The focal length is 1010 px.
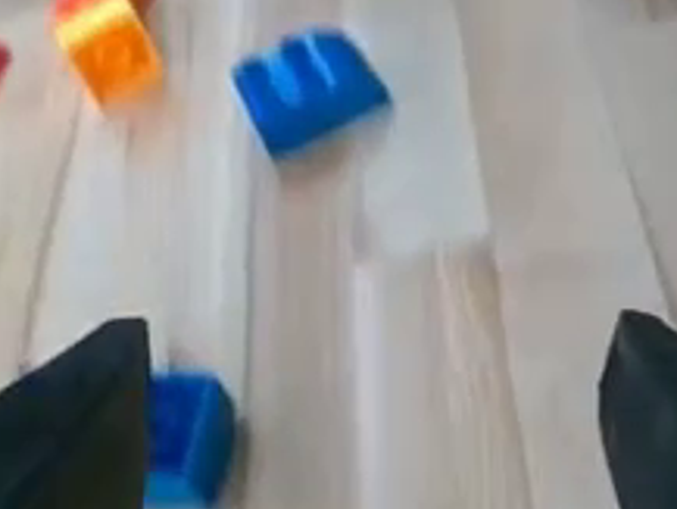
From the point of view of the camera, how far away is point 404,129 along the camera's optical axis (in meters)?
0.350

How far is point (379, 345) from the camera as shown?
30.0 cm

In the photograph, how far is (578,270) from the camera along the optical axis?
11.65 inches

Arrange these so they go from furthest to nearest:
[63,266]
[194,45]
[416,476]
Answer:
1. [194,45]
2. [63,266]
3. [416,476]

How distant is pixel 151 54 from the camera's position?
1.313 ft

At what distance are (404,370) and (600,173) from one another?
88 millimetres

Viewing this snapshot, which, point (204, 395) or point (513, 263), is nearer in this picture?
point (204, 395)

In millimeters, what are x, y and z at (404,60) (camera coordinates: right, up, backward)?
(23, 72, -372)

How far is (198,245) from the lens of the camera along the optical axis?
0.343m

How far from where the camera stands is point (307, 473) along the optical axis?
280mm

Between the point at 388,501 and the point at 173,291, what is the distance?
0.107 metres

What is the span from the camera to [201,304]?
327 mm

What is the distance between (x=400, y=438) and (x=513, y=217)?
0.080m

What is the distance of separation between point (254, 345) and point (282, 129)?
8.1cm

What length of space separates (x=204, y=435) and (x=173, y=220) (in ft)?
0.339

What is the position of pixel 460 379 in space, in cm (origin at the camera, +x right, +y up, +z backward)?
(3.3, -3.4, -28.5)

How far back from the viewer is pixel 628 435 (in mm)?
100

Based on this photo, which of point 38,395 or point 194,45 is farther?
point 194,45

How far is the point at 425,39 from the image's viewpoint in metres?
0.376

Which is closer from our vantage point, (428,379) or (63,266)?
(428,379)

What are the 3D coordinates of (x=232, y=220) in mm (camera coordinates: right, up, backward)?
(-37, 12, -346)

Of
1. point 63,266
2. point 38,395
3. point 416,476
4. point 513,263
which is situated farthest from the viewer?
point 63,266
